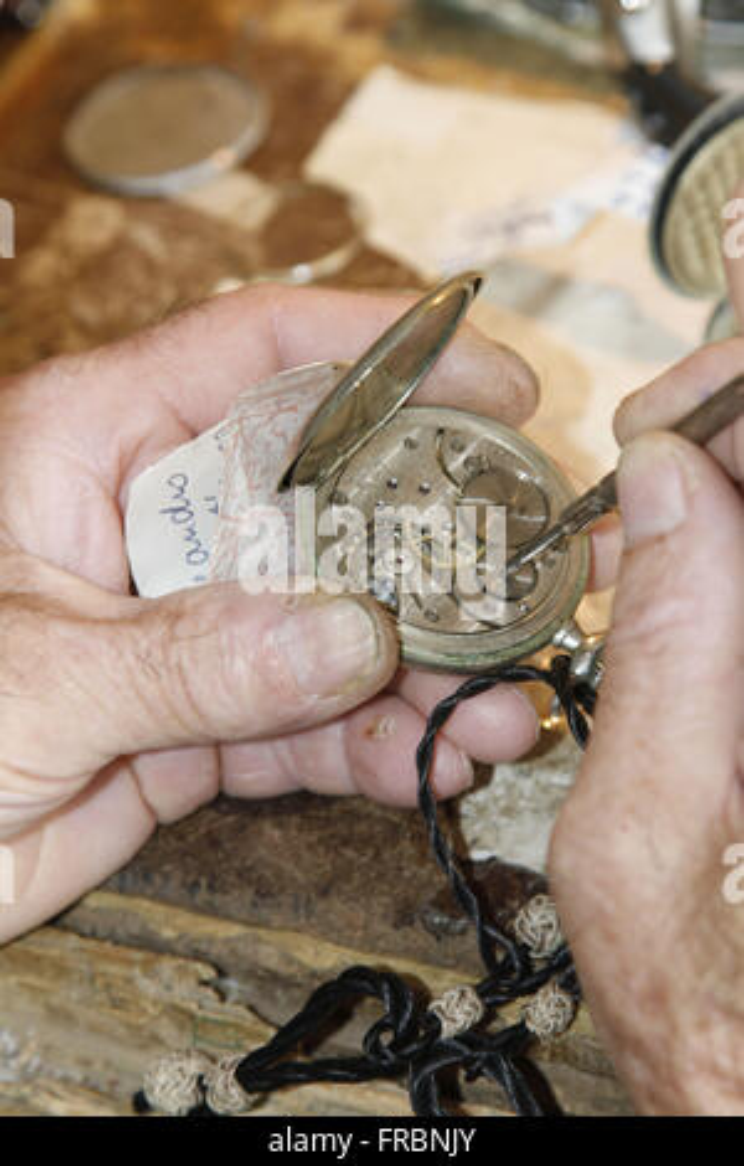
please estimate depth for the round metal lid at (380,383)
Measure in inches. 13 in
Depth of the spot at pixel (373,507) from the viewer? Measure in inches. 13 in
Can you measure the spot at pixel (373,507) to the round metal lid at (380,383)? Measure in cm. 2 cm
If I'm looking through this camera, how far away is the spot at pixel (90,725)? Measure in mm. 315 mm
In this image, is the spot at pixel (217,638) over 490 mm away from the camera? no
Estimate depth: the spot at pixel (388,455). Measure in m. 0.35 m
